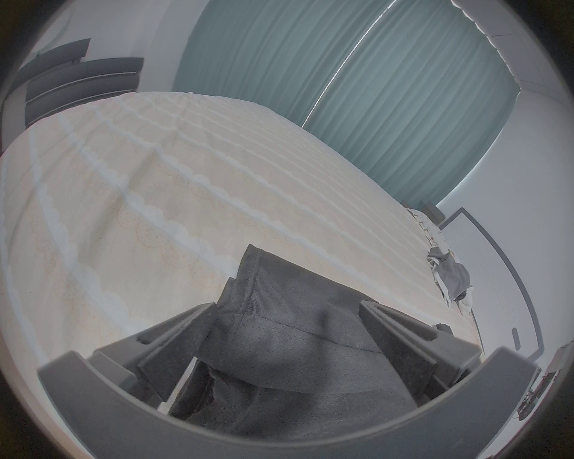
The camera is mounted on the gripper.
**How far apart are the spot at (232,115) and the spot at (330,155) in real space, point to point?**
Roughly 532 millimetres.

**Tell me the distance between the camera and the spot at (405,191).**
1358 millimetres or so.

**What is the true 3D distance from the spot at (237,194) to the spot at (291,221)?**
Approximately 80 millimetres.

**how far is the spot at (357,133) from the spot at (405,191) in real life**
About 790 millimetres, straight-line.

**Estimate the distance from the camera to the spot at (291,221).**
It's roughly 211 millimetres from the lens.

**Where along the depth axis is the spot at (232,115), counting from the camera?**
About 433 millimetres.

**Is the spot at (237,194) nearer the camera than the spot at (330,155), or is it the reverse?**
The nearer one is the spot at (237,194).

